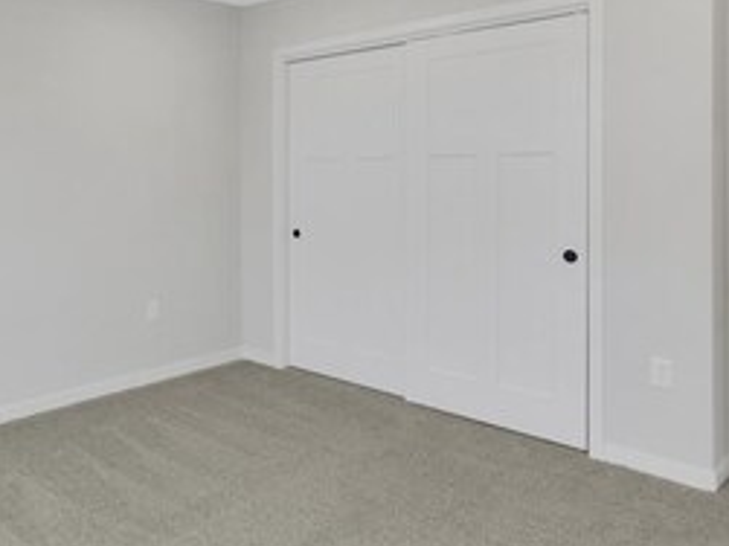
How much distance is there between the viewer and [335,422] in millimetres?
4063

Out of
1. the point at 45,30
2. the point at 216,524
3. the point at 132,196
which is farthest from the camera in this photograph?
the point at 132,196

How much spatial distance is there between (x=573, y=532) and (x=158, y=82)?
307 centimetres

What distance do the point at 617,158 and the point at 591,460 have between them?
1366 millimetres

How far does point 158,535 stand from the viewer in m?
2.74

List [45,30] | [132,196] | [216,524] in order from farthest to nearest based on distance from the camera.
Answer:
[132,196], [45,30], [216,524]

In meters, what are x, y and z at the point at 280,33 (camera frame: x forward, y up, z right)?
(4.63, 1.58, -0.56)

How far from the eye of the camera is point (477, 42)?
3.93 meters

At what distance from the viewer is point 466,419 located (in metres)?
4.27

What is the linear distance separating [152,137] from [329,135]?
1.11 metres

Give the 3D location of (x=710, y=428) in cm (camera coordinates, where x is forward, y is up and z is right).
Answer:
(360, -57, 131)

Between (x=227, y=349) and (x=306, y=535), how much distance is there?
230 cm

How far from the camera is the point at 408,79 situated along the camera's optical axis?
419 cm

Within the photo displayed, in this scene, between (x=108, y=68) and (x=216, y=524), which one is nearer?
(x=216, y=524)

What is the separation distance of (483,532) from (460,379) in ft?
4.24

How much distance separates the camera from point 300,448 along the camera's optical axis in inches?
144

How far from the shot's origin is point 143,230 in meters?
4.29

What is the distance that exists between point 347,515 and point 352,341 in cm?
171

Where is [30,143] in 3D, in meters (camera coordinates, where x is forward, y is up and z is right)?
(3.55, 0.67, -1.79)

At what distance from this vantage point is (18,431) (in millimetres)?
3519

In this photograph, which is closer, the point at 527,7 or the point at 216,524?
the point at 216,524

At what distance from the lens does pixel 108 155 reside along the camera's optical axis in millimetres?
4001

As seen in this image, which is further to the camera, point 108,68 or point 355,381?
point 355,381
